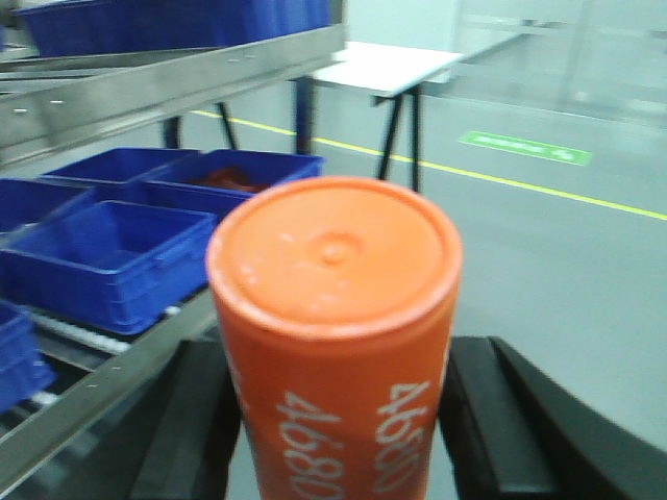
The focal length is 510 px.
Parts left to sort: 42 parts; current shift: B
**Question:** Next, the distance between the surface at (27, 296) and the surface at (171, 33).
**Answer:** The Euclidean distance from the surface at (27, 296) to the surface at (171, 33) measures 0.74 meters.

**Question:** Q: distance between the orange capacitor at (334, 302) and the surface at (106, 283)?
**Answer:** The distance of the orange capacitor at (334, 302) from the surface at (106, 283) is about 1.12 meters.

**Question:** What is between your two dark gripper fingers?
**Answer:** An orange cylinder with printed numbers

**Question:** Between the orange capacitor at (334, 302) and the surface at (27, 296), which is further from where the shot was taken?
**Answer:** Looking at the surface at (27, 296) and the orange capacitor at (334, 302), the one further back is the surface at (27, 296).

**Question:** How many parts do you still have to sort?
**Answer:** I still have 42 parts left to sort.

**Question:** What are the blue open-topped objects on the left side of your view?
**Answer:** Blue plastic bins

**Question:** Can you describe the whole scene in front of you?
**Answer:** An orange cylinder with pale numbers printed on its side is close to the camera, between two dark gripper fingers. Behind it on the left are blue bins on metal shelving, and a white-topped table with dark legs stands further back. The pale floor has a yellow line and a green marking on it.

